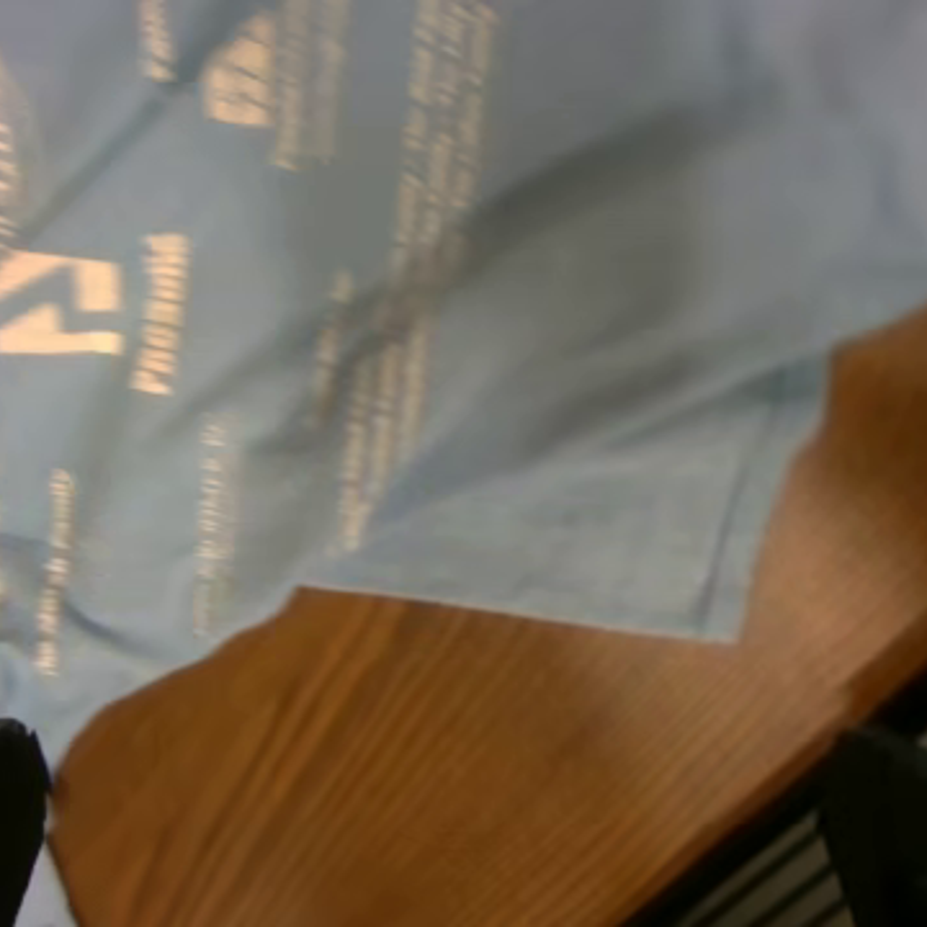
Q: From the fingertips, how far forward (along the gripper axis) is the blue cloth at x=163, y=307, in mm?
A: Approximately 211 mm
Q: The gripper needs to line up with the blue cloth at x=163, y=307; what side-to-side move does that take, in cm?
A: 9.4 cm left
